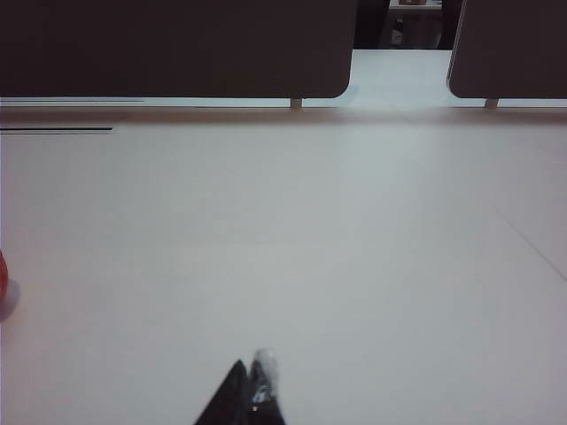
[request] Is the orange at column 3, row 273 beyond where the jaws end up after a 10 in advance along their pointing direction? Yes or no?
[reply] No
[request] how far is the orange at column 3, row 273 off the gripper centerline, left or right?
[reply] 8.7 in to the left
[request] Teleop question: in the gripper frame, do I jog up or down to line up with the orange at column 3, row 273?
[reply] Down
